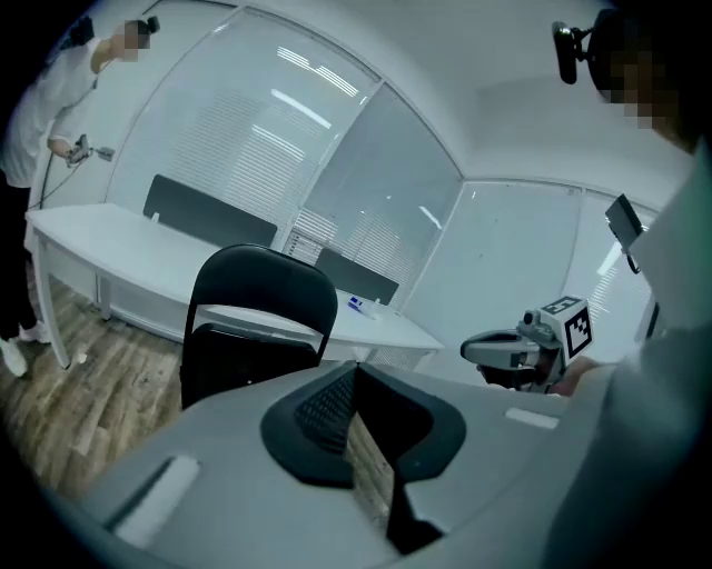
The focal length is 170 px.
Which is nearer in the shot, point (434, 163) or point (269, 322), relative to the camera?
point (269, 322)

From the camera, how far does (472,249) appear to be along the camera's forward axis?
1235 mm

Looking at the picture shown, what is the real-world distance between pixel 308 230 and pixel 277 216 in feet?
0.68

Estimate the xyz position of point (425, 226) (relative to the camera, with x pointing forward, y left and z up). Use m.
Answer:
(1.432, -0.662, 0.511)

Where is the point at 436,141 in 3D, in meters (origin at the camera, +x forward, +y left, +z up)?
(1.163, -0.752, 1.269)

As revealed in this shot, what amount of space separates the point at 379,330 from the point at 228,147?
1.31 metres

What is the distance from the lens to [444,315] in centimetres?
127.9

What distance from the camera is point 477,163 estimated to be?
132.5 centimetres

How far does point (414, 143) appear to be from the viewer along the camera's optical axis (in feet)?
3.58

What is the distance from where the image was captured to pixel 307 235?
101.8 cm

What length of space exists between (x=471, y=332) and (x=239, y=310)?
1390 mm

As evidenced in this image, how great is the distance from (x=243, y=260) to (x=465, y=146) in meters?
2.22

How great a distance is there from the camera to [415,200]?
4.227 ft

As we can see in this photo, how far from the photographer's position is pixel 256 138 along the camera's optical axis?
2.232 ft

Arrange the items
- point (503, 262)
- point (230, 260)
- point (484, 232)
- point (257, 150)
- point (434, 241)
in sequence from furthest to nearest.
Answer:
point (434, 241) > point (484, 232) > point (503, 262) > point (257, 150) > point (230, 260)

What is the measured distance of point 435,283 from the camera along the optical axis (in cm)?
143.6

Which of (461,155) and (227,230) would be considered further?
(461,155)
